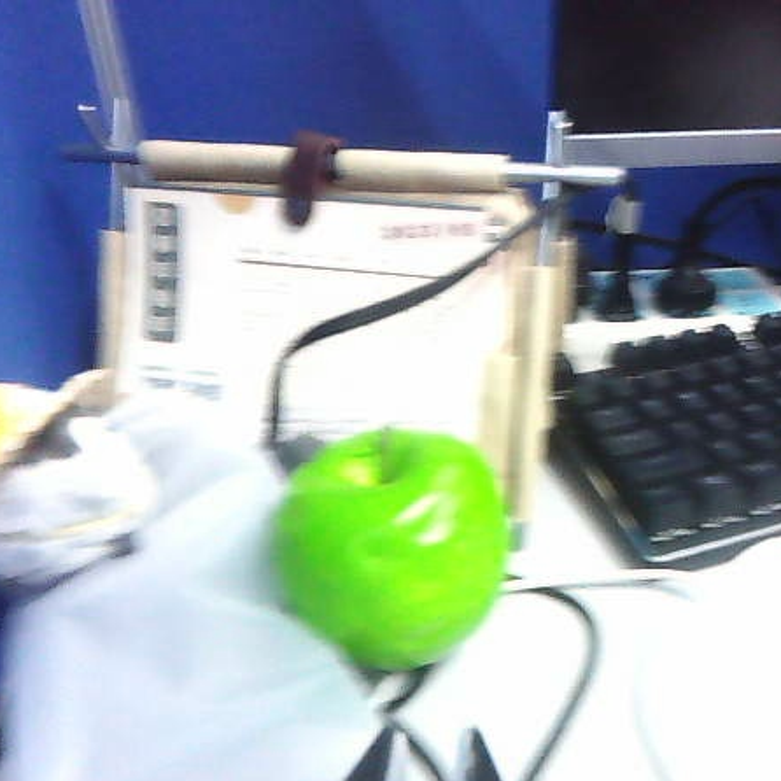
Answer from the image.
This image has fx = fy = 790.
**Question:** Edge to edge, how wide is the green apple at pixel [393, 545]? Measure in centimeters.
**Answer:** 7.7 centimeters

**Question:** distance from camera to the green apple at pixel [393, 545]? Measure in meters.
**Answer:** 0.240 meters

